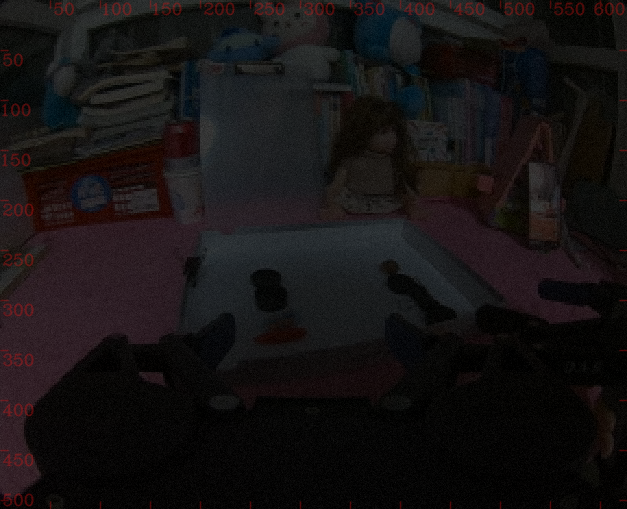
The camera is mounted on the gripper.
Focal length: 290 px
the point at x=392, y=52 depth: 55.4 cm
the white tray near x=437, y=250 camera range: 35.7 cm
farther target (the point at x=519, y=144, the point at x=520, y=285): the point at x=519, y=144
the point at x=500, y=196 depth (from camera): 48.5 cm
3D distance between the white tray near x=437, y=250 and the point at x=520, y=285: 14.0 cm
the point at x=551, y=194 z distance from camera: 41.6 cm
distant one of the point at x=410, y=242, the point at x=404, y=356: the point at x=410, y=242
